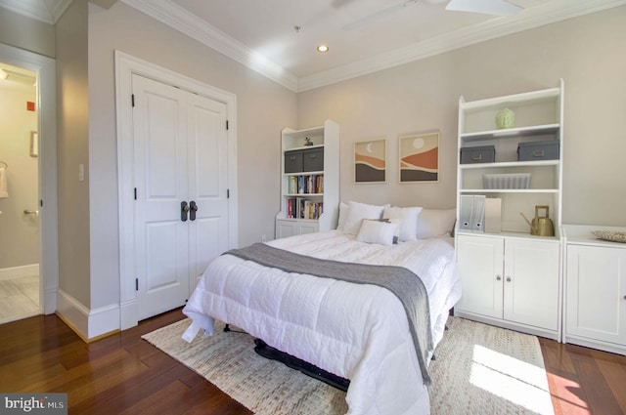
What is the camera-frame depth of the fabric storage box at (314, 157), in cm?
358.4
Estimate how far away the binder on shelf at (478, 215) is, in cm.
256.4
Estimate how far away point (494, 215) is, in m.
2.50
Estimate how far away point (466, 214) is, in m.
2.63
